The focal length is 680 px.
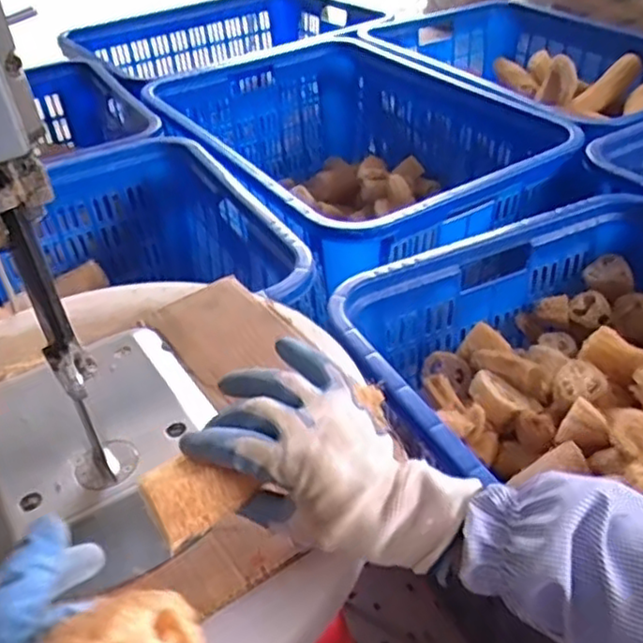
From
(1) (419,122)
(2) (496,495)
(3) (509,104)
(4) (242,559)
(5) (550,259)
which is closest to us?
(2) (496,495)

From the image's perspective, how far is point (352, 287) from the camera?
35.31 inches

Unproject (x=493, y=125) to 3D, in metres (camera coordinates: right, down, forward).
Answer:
(0.367, -0.419, 1.449)

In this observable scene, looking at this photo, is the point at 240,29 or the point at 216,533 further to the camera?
the point at 240,29

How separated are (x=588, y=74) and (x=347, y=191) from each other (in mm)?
890

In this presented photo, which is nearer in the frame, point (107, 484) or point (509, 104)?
point (107, 484)

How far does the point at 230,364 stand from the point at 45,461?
17.5 cm

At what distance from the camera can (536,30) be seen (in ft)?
6.538

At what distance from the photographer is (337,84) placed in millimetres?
1778

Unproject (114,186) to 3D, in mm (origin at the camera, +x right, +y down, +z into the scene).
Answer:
(-399, -260, 1310)

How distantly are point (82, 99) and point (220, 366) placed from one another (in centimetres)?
137.9

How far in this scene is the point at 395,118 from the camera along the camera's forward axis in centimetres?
173.4

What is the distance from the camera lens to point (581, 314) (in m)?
1.028

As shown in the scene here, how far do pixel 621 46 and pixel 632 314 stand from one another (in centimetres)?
112.6

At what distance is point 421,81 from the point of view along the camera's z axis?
5.089 ft

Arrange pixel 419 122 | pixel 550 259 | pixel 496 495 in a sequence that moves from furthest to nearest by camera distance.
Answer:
pixel 419 122 > pixel 550 259 > pixel 496 495

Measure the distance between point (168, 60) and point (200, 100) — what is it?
53.3 cm

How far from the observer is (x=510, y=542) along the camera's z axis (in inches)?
15.09

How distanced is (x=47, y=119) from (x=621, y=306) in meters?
1.422

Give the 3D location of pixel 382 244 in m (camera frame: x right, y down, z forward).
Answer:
(0.096, -0.121, 1.061)

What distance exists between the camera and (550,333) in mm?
1041

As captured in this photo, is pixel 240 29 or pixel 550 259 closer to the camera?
pixel 550 259

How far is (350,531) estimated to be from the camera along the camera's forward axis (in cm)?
40.2
